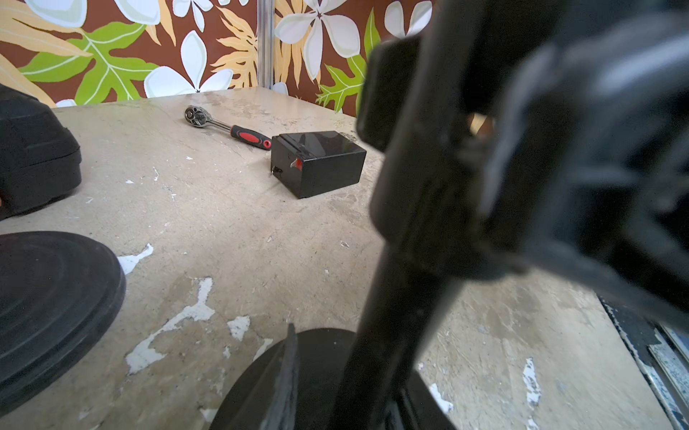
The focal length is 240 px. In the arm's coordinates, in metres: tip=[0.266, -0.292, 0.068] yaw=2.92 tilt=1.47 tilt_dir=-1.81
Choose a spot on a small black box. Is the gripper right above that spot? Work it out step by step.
Small black box: at (320, 164)
Going straight down, the gripper lands at: (323, 414)
Offset right in the picture ≈ -0.022 m
Offset up in the picture ≈ 0.199 m
Picture right, in the arm's axes = (cos(yaw), sin(yaw)) = (cos(2.92), sin(2.92)) = (-0.976, 0.220)
Picture up, in the arm's axes = (-sin(yaw), cos(yaw)) = (-0.220, -0.976)
Move = offset right * picture right + offset up * picture up = -0.022 * (-0.976, 0.220) + 0.199 * (-0.220, -0.976) = (-0.022, -0.199) m
New position = tip + move = (0.266, -0.292) + (-0.022, -0.199) = (0.244, -0.491) m
Length of the move = sqrt((-0.022)^2 + (-0.199)^2) = 0.200 m
Lined up (within 0.02 m)? 0.200 >= 0.02, so no
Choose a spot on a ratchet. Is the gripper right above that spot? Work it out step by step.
Ratchet: at (223, 128)
Going straight down, the gripper lands at: (323, 414)
Offset right in the picture ≈ -0.178 m
Offset up in the picture ≈ 0.321 m
Picture right, in the arm's axes = (cos(yaw), sin(yaw)) = (cos(2.92), sin(2.92)) = (-0.976, 0.220)
Picture up, in the arm's axes = (-sin(yaw), cos(yaw)) = (-0.220, -0.976)
Move = offset right * picture right + offset up * picture up = -0.178 * (-0.976, 0.220) + 0.321 * (-0.220, -0.976) = (0.103, -0.352) m
New position = tip + move = (0.266, -0.292) + (0.103, -0.352) = (0.369, -0.644) m
Length of the move = sqrt(0.103^2 + (-0.352)^2) = 0.367 m
Lined up (within 0.02 m)? 0.367 >= 0.02, so no
